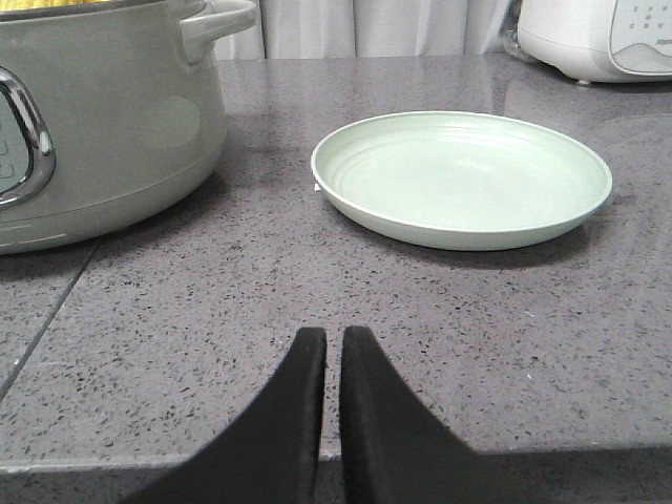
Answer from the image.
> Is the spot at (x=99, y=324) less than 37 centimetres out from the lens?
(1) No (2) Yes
(2)
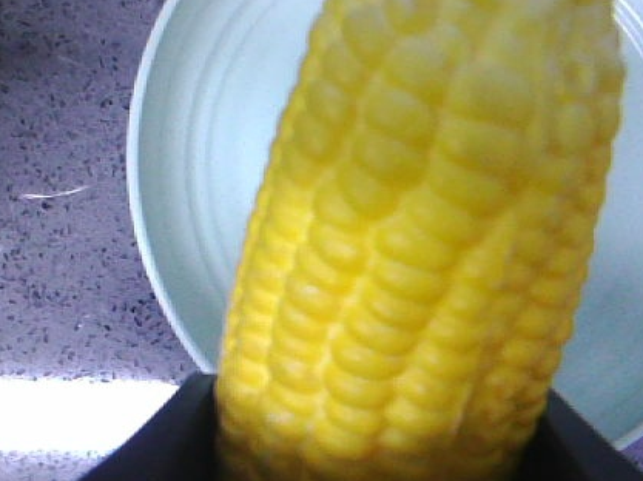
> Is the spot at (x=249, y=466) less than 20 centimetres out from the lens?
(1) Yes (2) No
(1)
